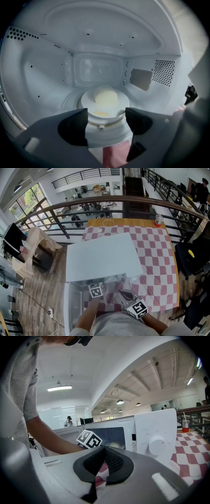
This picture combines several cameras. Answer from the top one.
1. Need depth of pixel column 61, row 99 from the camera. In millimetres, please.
132 millimetres
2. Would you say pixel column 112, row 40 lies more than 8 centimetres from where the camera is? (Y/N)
Y
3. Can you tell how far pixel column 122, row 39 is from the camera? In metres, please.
0.111 metres
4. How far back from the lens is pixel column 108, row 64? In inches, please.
10.6 inches
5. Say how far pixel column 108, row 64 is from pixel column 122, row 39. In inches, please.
6.4 inches
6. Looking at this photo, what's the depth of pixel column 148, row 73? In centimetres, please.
14.3 centimetres
